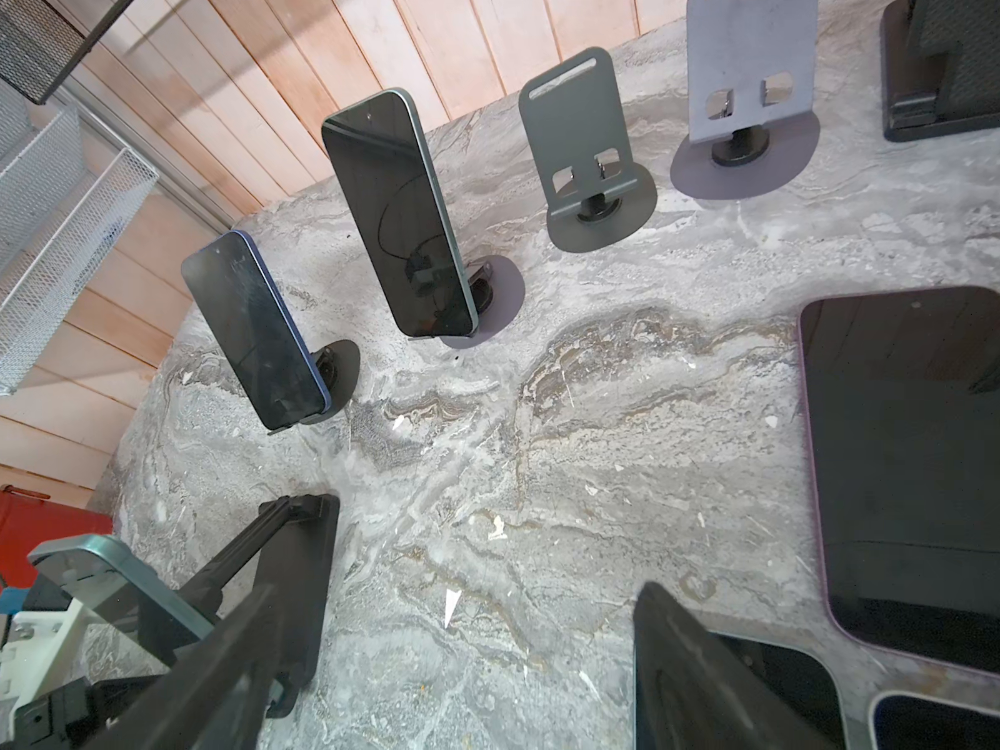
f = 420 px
What three-part shift, in the hand's frame, reaches the pale grey stand at [741, 79], in metres? 0.159 m right / 0.120 m up / 0.223 m forward
The dark grey stand at [586, 150] sideways from the fingers: how far, in metres? 0.080 m right
Am I to the right of the green-edged phone at [397, 214], meaning I should slide left? yes
wrist camera: gripper needs up or down to point at the dark grey stand at [586, 150]? up
Does the purple-edged phone at [935, 467] appear on the left or right relative to the tool tip? right
Give the lateral move that would center the gripper on the blue-edged phone at [255, 330]. Use metres. 0.167 m left
In the picture from the camera on the wrist, what's the up/down difference between the green-edged phone at [397, 214] and the gripper's direction line, in metres? 0.051 m up
Looking down the gripper's axis, how far ahead of the tips is the dark grey stand at [586, 150], in metres? 0.244 m
